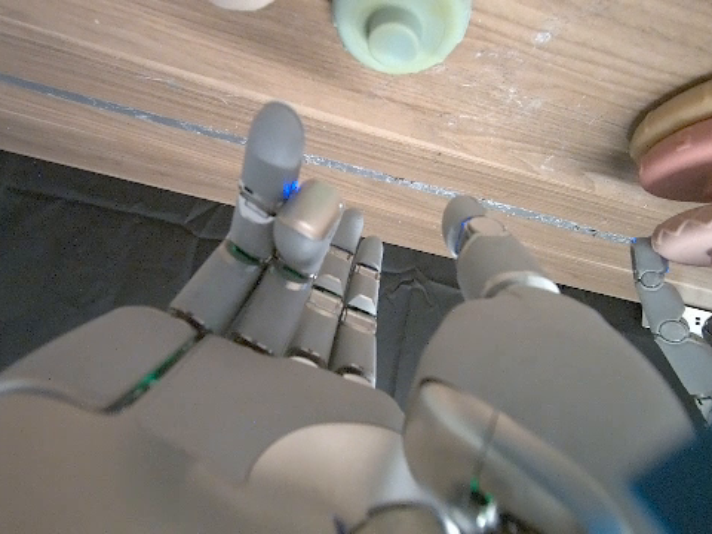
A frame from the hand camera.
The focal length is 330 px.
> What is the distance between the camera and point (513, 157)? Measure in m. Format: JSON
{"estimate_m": 0.280}
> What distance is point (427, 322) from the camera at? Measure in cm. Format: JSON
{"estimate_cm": 64.1}
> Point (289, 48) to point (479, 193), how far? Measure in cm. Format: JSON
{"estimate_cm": 23.1}
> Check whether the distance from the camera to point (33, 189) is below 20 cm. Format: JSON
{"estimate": false}
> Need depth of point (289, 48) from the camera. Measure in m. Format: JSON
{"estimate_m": 0.205}
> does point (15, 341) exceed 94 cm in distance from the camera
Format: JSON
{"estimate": false}
